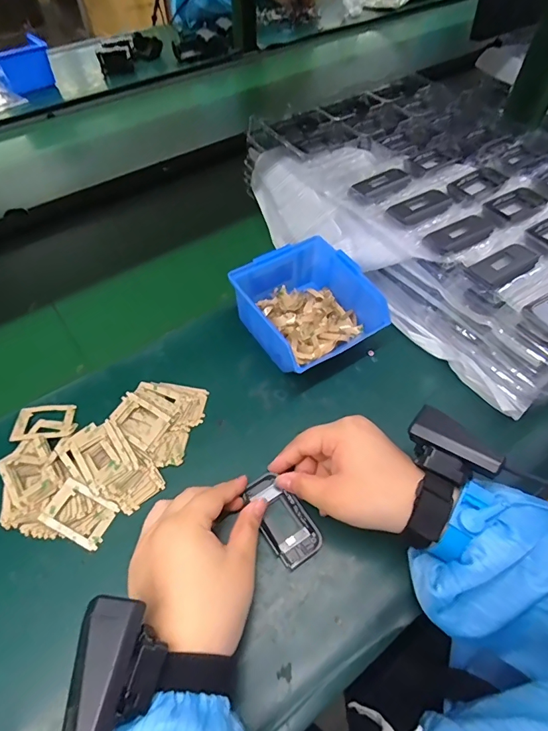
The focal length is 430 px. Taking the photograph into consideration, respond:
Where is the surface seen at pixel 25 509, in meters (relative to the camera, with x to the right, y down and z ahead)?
(-0.208, 0.120, 0.355)

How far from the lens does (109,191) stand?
0.71 meters

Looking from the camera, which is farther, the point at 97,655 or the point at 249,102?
the point at 249,102

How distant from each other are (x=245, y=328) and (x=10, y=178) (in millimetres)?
891

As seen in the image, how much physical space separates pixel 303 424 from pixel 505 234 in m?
0.30

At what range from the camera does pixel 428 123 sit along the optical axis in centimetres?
59.4

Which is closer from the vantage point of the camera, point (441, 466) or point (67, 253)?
point (441, 466)

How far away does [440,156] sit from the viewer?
540 mm

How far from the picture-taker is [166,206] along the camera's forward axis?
726mm

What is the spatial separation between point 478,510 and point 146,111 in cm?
106.6

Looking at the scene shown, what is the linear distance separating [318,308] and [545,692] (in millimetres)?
349

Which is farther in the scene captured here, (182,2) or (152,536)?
(182,2)

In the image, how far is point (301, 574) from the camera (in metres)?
0.34

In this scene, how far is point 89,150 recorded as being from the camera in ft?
3.34

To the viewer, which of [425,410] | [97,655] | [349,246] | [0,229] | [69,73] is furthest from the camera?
[69,73]

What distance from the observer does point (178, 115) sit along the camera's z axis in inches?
39.75

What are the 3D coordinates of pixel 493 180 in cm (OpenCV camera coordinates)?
(26.3, -22.2, 51.0)

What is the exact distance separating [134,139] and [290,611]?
1076 mm

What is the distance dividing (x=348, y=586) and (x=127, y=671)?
6.88 inches

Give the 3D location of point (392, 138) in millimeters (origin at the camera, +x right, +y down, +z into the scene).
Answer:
(160, -305, 573)

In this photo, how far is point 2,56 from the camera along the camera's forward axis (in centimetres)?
82.1

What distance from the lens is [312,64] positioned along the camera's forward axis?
1.04 metres

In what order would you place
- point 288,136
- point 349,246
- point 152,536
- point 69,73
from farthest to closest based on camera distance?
point 69,73 → point 288,136 → point 349,246 → point 152,536
